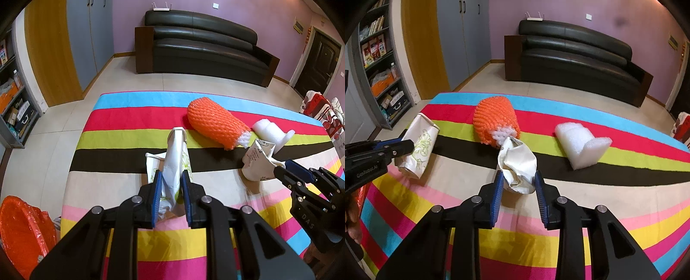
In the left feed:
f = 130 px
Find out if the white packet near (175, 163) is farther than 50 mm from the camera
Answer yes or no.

Yes.

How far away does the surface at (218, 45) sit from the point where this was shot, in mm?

About 1248 mm.

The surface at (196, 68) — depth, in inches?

About 50.5 in.

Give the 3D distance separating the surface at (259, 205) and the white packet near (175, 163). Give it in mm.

About 176 mm.

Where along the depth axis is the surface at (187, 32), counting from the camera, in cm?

About 123.6 cm.

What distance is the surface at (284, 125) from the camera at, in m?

About 0.305 m.

